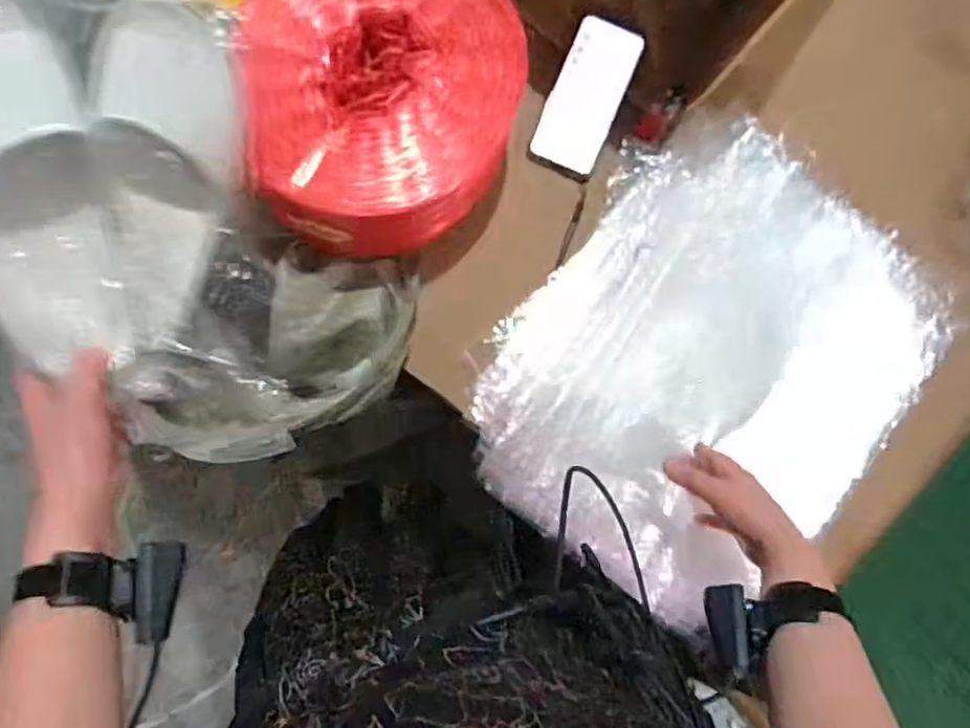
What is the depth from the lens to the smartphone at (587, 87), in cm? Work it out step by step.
Opposite edges: (618, 24), (554, 167)
Physical span parallel to the image plane ≈ 17.1 cm
Span in pixels = √((618 - 554)² + (167 - 24)²) = 157 px
Focal length ≈ 670 px
Distance = focal length · physical span / span in pixels = 670 · 17.1 / 157 = 73.0 cm
